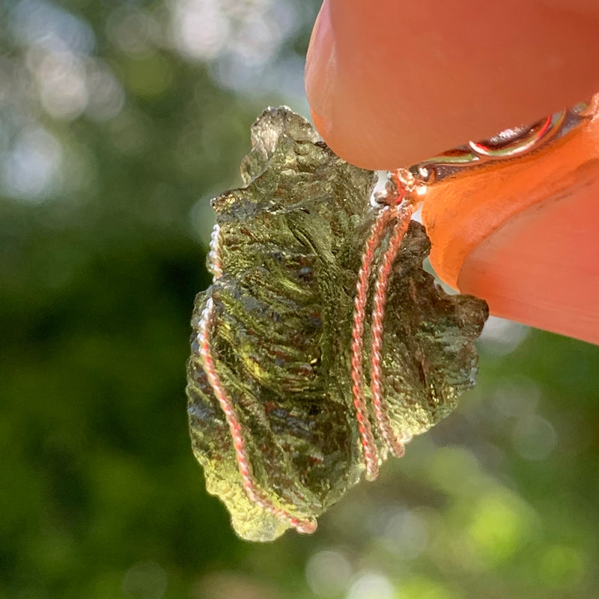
Query: Say how far the moldavite pendant at (316, 335) is from the point at (317, 352). Use mm. Tell me briefly.
Result: I'd say 1 millimeter.
Query: Along the viewing direction, how far away is the moldavite pendant at (316, 335)? Use mm. Tell me briefly.
Result: Roughly 64 millimeters from the viewpoint.
Query: Roughly how far is the point at (317, 81) from the point at (359, 132) in the actual scene? Use mm. Tell me briefly.
Result: Roughly 4 millimeters.
Query: What is the depth value of the point at (359, 132)? Use mm. Tell me briefly.
Result: Somewhere near 58 millimeters.
Query: How far does the camera sit from the point at (317, 81)? Use mm. Tell me briefly.
Result: Somewhere near 59 millimeters.
